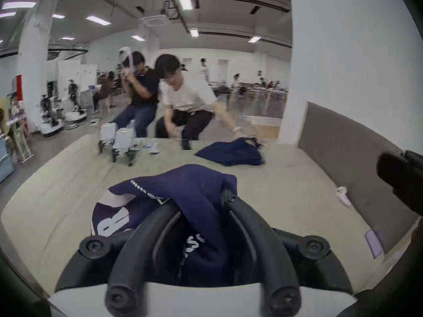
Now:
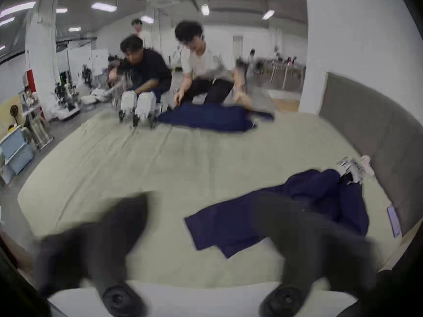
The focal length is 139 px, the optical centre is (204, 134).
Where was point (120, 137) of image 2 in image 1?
[100, 170]
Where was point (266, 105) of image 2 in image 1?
[246, 133]
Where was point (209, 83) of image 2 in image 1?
[188, 115]
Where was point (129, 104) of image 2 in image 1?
[109, 134]
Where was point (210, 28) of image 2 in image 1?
[197, 51]
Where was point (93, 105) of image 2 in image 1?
[76, 123]
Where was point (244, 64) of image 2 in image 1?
[228, 90]
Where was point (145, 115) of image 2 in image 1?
[124, 151]
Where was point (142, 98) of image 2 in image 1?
[122, 134]
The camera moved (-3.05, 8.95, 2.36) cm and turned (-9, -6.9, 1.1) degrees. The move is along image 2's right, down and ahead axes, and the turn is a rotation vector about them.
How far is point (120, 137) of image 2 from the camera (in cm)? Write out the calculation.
Same point in image 1: (100, 170)
Lens distortion: too large to triangulate
Depth ≈ 66.3 cm
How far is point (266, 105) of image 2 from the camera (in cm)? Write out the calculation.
Same point in image 1: (246, 133)
Lens distortion: too large to triangulate
Depth ≈ 235.3 cm
